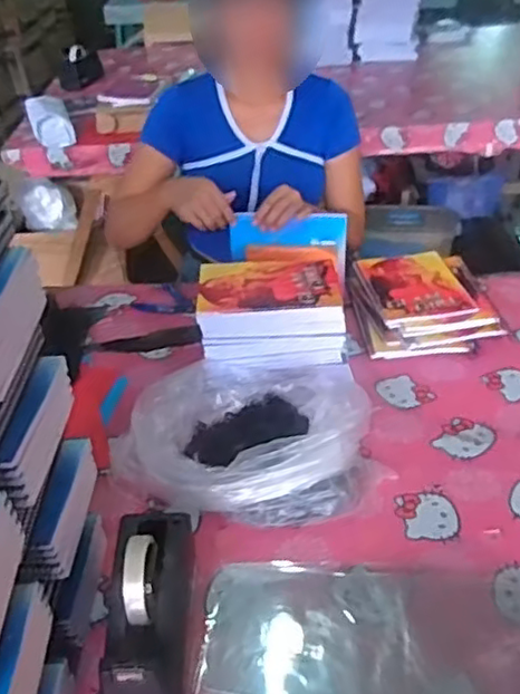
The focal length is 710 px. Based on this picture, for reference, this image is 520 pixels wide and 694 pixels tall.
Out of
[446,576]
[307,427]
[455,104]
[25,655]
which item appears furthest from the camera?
[455,104]

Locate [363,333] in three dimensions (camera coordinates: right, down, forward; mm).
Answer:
(175, -19, 1218)

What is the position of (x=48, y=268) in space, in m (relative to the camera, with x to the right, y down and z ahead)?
(-0.804, -0.288, 2.748)

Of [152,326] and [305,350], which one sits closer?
[305,350]

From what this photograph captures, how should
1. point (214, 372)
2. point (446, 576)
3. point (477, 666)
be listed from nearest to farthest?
1. point (477, 666)
2. point (446, 576)
3. point (214, 372)

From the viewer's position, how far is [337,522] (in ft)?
2.82

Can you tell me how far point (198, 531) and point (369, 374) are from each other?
0.42 m

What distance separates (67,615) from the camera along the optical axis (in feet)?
2.29

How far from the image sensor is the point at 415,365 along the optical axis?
1.13m

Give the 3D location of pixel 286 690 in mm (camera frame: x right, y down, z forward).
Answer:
(27, 345, 674)

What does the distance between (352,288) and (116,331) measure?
42.7 cm

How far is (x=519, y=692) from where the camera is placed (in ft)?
2.16

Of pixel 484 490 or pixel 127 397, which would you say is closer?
pixel 484 490

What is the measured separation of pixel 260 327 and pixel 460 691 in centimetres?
54.5

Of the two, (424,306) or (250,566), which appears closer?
(250,566)

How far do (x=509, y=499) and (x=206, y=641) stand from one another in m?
0.42

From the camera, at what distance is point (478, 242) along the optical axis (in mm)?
2629

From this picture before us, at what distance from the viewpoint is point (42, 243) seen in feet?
9.13

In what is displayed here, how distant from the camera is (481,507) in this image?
34.13 inches

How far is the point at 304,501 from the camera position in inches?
33.47

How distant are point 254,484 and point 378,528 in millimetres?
164

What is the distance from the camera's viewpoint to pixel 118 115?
2301 millimetres

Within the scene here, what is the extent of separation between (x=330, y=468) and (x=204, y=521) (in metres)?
0.17
